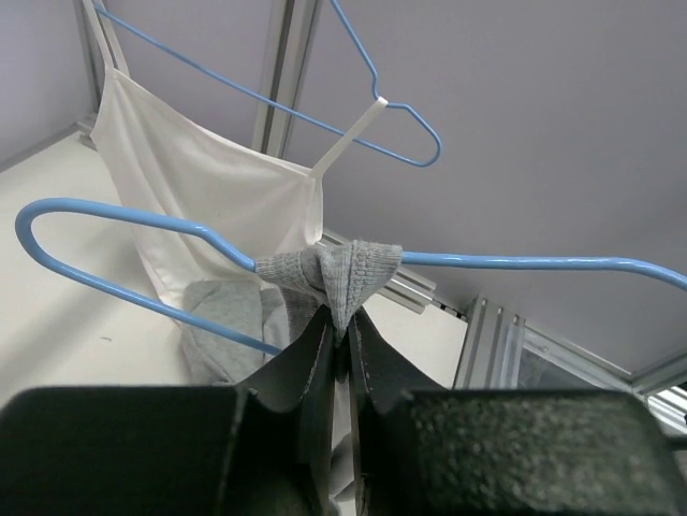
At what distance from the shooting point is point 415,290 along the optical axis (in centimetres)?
63.8

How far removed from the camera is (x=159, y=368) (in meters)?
0.490

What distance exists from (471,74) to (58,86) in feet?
2.004

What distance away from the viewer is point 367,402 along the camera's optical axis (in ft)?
0.220

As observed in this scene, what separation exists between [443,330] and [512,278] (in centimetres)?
13.5

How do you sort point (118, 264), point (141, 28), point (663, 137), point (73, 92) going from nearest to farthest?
point (663, 137), point (118, 264), point (141, 28), point (73, 92)

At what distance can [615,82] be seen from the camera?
426 mm

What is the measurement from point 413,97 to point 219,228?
0.927 feet

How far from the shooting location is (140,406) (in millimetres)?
33

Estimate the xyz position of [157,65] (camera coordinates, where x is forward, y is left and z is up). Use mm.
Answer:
(649, 294, 310)

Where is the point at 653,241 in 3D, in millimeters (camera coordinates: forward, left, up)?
(527, -388, 30)

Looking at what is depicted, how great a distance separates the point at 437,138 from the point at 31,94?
585 millimetres

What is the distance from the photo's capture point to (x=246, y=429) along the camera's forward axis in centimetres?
4.1

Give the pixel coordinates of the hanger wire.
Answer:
[515,259]

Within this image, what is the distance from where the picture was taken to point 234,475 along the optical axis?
39 mm

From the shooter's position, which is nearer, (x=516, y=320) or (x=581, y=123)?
(x=581, y=123)

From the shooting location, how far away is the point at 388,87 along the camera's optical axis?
0.517 m

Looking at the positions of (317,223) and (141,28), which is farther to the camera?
(141,28)
